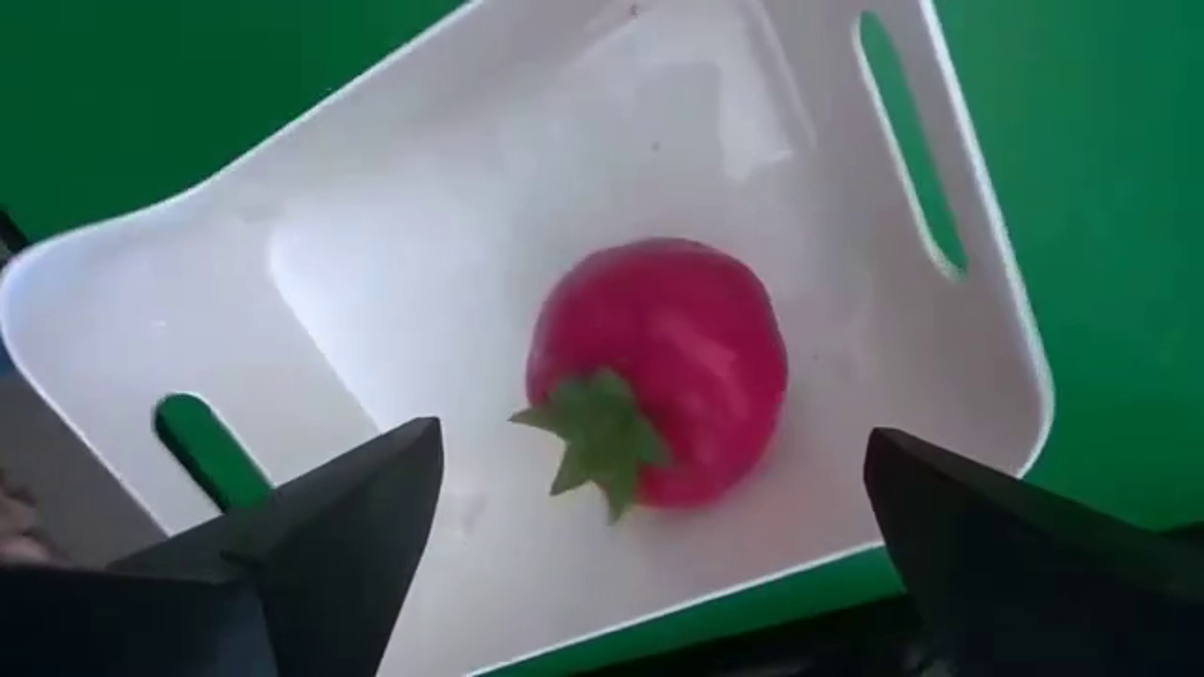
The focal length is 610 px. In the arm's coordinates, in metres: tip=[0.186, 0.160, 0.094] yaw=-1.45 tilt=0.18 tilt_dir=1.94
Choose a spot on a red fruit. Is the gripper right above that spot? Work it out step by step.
Red fruit: pixel (659, 350)
Spot straight below the gripper: (676, 356)
Gap right in the picture ≈ -0.004 m
Gap up in the picture ≈ 0.001 m
Picture right, in the arm's axes = (cos(yaw), sin(yaw)) = (cos(-1.45), sin(-1.45)) = (0.121, -0.993)
Picture up, in the arm's axes = (-sin(yaw), cos(yaw)) = (0.993, 0.121)
Move = gap right × picture right + gap up × picture up = -0.004 × (0.121, -0.993) + 0.001 × (0.993, 0.121) = (0.001, 0.004) m
Goal = tip + move = (0.186, 0.160) + (0.001, 0.004) = (0.187, 0.164) m
Distance to move = √(0.001² + 0.004²) = 0.004 m
Lined up (within 0.02 m)? 0.004 < 0.02, so yes
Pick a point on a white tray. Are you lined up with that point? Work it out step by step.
White tray: pixel (315, 294)
Spot straight below the gripper: (676, 356)
Gap right in the picture ≈ -0.129 m
Gap up in the picture ≈ -0.009 m (measured in the arm's xy plane; from this camera angle, the point appears above the landing spot)
Picture right, in the arm's axes = (cos(yaw), sin(yaw)) = (cos(-1.45), sin(-1.45)) = (0.121, -0.993)
Picture up, in the arm's axes = (-sin(yaw), cos(yaw)) = (0.993, 0.121)
Move = gap right × picture right + gap up × picture up = -0.129 × (0.121, -0.993) + (-0.009) × (0.993, 0.121) = (-0.025, 0.127) m
Goal = tip + move = (0.186, 0.160) + (-0.025, 0.127) = (0.161, 0.287) m
Distance to move = √((-0.025)² + 0.127²) = 0.129 m
Lined up (within 0.02 m)? 0.129 ≥ 0.02, so no
